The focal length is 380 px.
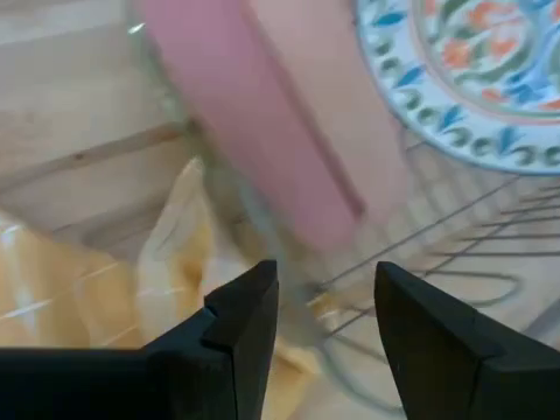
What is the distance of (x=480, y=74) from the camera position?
228 millimetres

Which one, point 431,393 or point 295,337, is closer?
point 431,393

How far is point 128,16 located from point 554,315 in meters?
0.428

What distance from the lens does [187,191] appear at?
25.8 cm

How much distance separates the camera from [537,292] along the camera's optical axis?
1.065 feet

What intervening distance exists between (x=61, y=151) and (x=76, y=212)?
0.043m

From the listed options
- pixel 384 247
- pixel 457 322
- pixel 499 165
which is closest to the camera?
pixel 457 322

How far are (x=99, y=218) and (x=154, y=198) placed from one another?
36 millimetres

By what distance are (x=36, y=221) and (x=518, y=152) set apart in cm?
29.7

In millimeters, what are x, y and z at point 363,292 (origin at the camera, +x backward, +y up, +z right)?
(-275, -60, 61)

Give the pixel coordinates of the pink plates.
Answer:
(277, 105)

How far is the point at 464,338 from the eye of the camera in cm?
6.3

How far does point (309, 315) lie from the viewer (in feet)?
0.850

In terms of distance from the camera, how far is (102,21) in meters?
0.279

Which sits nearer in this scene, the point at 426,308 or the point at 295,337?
the point at 426,308

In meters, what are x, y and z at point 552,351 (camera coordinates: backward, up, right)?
(-0.060, -0.023, 0.044)

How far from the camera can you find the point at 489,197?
1.103 feet

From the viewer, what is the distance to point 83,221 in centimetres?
23.8
